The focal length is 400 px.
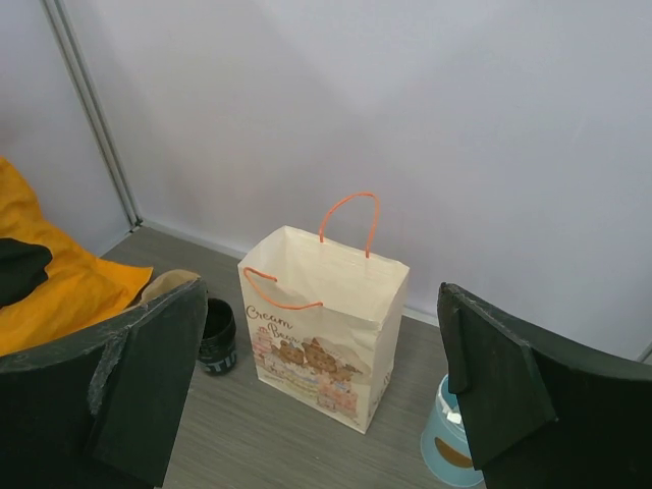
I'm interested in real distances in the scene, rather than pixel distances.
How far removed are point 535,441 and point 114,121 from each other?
105.1 cm

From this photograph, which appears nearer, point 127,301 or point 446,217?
point 446,217

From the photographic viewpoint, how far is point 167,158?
92.1 cm

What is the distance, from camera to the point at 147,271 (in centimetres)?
88.4

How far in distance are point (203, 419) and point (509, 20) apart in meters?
0.737

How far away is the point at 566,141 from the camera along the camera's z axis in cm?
54.6

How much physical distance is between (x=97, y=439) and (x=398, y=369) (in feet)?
2.303

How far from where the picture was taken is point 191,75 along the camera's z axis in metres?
0.753

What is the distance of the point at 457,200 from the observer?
66.9 cm

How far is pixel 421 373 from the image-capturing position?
0.726m

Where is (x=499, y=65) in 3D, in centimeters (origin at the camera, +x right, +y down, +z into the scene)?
(23.0, -23.8, 52.8)

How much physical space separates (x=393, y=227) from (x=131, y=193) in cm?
72.2

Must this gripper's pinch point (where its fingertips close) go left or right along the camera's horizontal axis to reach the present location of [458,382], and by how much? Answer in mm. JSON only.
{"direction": "right", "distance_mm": 44}

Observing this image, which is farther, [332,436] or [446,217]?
[446,217]

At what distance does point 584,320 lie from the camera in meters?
0.700

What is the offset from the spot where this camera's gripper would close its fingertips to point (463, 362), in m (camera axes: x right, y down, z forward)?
(0.044, 0.018, -0.029)

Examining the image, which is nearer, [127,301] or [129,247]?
[127,301]

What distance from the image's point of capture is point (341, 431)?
643 millimetres

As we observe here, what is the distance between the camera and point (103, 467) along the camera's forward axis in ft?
0.273

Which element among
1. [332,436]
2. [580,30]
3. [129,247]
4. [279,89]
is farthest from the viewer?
[129,247]

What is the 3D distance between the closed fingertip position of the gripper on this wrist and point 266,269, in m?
0.444

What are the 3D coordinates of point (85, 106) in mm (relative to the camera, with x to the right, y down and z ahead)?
(-549, -311, 893)

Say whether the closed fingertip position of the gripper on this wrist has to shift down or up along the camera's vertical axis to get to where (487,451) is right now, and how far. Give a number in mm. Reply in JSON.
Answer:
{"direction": "down", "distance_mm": 36}

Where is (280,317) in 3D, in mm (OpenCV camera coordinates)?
(-67, 104, 567)

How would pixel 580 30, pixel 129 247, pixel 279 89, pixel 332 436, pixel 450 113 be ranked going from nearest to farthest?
pixel 580 30 → pixel 450 113 → pixel 332 436 → pixel 279 89 → pixel 129 247

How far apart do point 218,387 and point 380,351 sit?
1.087 feet

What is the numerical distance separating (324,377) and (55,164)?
761 mm
